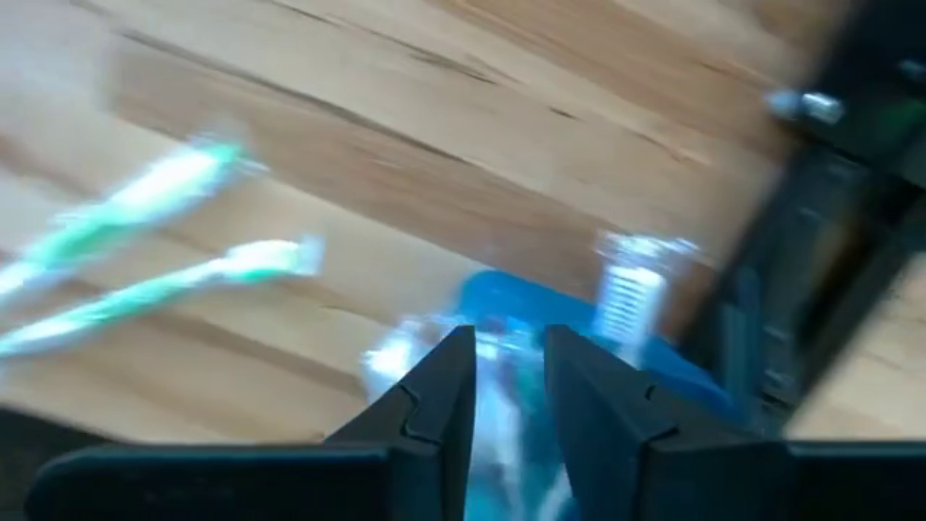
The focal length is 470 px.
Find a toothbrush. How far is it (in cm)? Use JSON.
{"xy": [184, 178], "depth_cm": 22.5}
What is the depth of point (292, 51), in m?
0.209
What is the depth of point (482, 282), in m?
0.238
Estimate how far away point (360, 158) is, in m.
0.224
